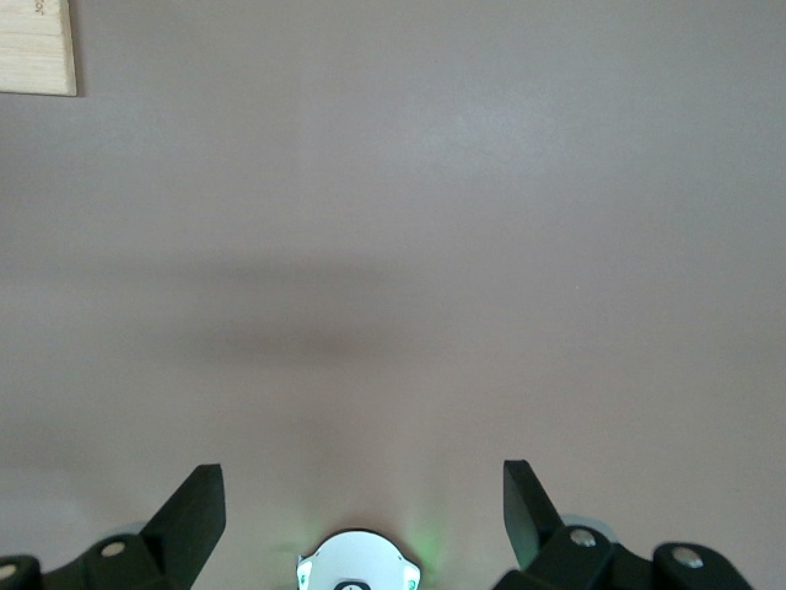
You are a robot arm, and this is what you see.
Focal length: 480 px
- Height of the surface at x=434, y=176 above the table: 0.0 inches
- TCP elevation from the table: 18.7 inches
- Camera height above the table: 24.4 inches
